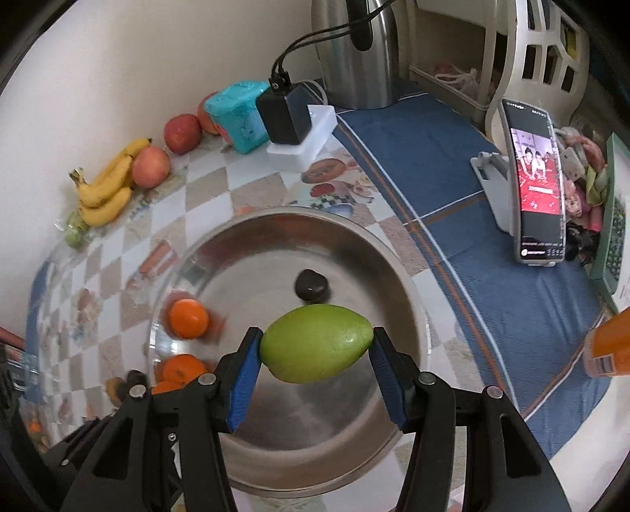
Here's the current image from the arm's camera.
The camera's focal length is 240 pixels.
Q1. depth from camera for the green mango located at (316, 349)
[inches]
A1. 4.0 in

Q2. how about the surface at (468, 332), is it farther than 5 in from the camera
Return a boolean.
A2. true

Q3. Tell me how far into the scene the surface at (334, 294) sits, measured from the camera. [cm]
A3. 19.9 cm

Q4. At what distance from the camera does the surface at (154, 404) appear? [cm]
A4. 6.3 cm

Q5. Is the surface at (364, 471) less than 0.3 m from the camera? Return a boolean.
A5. true

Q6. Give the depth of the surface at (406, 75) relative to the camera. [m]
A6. 0.364 m

